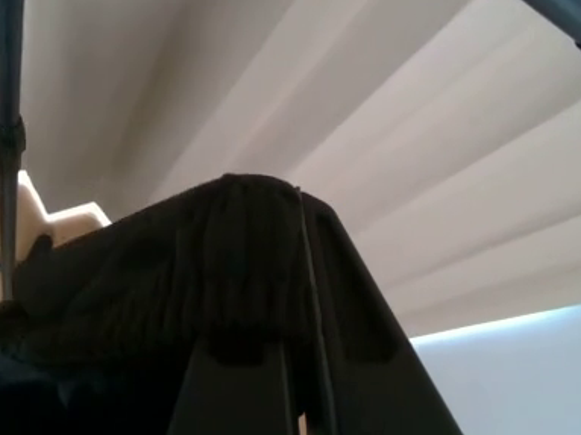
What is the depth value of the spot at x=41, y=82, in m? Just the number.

0.825

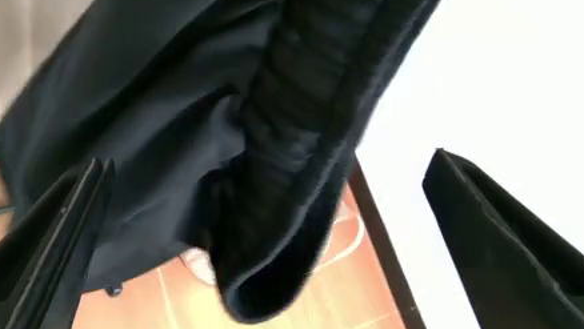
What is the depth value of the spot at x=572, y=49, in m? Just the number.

1.140

